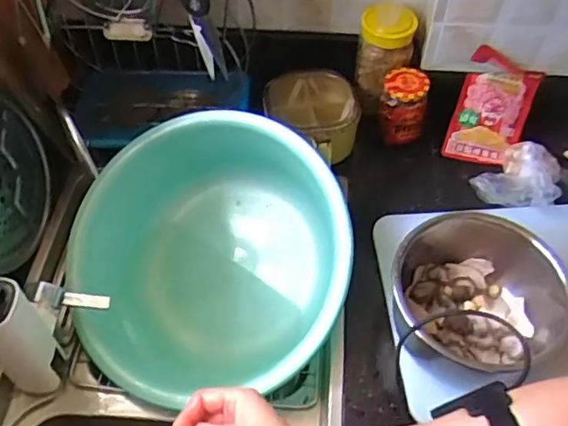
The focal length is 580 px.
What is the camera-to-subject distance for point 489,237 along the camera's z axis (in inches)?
28.48

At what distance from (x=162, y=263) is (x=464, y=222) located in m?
0.439

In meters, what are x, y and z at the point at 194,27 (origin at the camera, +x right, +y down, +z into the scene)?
(-0.112, -0.231, 0.716)

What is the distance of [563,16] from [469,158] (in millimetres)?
239

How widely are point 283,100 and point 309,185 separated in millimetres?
193

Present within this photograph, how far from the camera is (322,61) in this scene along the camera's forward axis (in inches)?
37.36

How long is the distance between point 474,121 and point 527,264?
0.260 meters

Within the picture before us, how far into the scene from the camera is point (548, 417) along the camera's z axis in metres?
0.434

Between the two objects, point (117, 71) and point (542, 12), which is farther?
point (117, 71)

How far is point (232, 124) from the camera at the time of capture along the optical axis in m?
0.771

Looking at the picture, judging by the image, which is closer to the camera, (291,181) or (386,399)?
(386,399)

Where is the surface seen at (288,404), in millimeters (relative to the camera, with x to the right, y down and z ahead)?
(5, 239, 725)

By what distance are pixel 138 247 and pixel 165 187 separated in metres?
0.100

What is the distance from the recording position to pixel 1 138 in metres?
0.747

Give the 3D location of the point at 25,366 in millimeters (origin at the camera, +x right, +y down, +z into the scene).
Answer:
(-293, 174, 659)

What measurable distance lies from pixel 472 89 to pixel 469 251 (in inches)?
10.98

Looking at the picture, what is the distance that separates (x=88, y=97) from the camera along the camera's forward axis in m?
0.906

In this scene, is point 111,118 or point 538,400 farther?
point 111,118

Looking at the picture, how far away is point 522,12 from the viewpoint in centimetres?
79.9

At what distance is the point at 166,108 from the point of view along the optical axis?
0.859 metres

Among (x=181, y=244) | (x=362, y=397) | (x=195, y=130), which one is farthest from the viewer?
(x=181, y=244)

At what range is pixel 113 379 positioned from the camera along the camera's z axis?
0.730 metres

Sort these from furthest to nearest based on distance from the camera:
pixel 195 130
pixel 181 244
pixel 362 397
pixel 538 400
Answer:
pixel 181 244, pixel 195 130, pixel 362 397, pixel 538 400
